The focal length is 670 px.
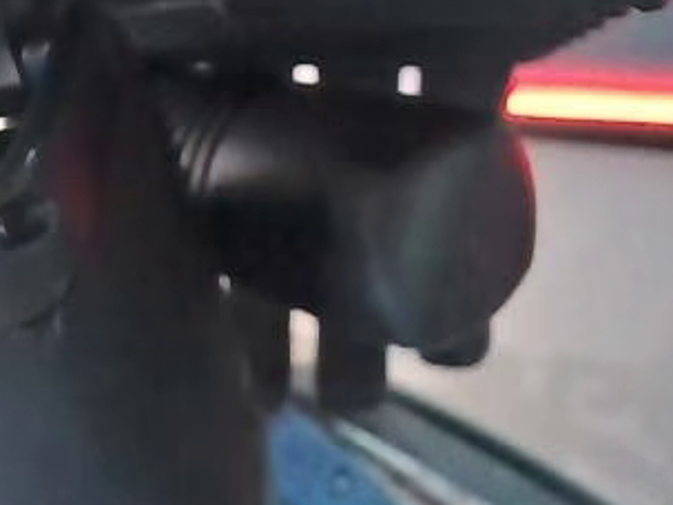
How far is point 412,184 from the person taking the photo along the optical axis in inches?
3.13

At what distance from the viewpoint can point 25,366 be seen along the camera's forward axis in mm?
59

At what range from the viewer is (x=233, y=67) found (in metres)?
0.081

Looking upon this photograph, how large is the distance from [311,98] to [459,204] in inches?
0.88

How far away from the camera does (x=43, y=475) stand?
66mm

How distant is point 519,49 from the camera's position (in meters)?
0.076

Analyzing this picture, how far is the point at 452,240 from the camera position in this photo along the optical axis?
8.5 cm

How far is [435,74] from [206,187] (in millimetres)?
31

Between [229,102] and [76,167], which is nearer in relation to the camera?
[76,167]

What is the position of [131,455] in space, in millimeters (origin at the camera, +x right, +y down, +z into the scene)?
(-22, 22, 70)

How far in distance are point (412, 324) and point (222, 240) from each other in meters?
0.027

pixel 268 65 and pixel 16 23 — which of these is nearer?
pixel 16 23

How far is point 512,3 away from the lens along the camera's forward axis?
2.31 inches

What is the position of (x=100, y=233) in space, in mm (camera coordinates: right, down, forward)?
(-22, -2, 59)

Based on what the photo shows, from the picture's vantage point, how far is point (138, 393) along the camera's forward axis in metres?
0.067

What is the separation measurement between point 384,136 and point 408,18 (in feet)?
0.068

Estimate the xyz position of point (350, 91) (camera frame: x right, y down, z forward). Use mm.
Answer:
(1, -19, 83)

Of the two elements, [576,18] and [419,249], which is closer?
[576,18]

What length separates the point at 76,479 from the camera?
0.068 meters

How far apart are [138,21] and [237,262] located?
0.033m

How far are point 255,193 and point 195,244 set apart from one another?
0.011 meters
